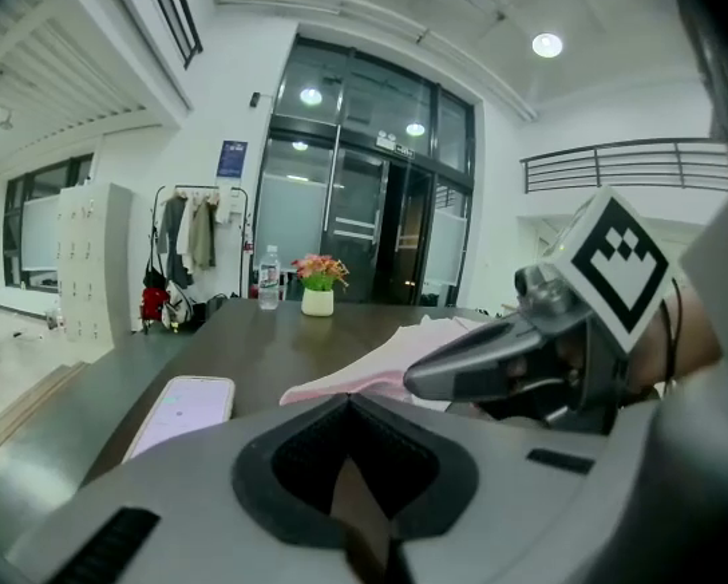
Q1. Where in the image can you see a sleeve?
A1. (367, 369)

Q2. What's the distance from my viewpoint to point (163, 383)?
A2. 0.18 m

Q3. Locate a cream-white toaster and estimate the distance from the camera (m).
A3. Can't see any cream-white toaster

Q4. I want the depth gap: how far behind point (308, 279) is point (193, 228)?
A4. 0.82 m

